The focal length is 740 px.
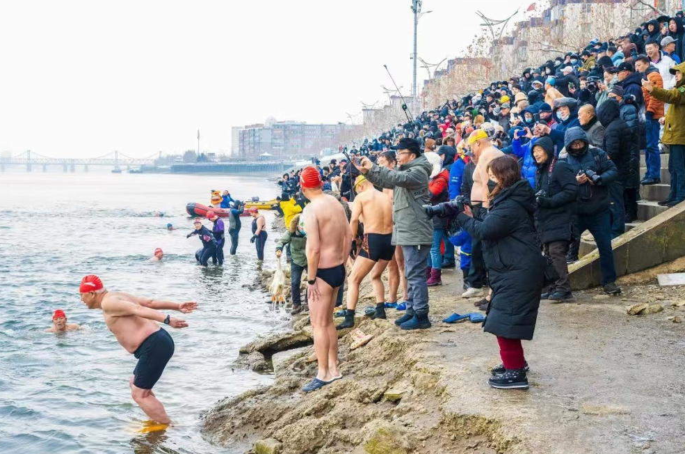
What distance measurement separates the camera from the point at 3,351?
12751 mm

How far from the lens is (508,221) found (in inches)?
220

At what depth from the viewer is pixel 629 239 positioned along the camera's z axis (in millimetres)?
9070

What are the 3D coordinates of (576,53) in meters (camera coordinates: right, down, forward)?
(5.90, -4.36, 18.58)

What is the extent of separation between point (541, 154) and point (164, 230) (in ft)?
105

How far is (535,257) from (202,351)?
305 inches

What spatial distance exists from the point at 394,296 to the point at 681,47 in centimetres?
712

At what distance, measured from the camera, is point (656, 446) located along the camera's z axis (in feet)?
14.9

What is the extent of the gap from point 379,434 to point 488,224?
177cm

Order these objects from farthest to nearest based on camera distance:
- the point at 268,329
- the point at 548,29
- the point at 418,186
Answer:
the point at 548,29, the point at 268,329, the point at 418,186

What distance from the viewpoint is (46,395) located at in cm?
1013

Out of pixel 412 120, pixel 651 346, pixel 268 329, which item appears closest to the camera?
pixel 651 346

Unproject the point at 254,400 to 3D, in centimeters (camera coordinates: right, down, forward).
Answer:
(-99, 193, 824)

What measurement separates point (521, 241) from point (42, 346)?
10173mm

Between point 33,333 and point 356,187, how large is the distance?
8.49m

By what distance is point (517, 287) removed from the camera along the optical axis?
18.0 ft

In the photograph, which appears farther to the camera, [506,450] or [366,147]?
[366,147]

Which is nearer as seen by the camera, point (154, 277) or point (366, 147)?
point (154, 277)

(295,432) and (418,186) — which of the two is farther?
(418,186)

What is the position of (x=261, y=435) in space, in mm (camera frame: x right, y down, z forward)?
(-816, 2106, 7468)

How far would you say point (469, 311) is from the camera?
877 centimetres

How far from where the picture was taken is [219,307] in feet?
52.5

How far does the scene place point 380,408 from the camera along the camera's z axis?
21.4 feet
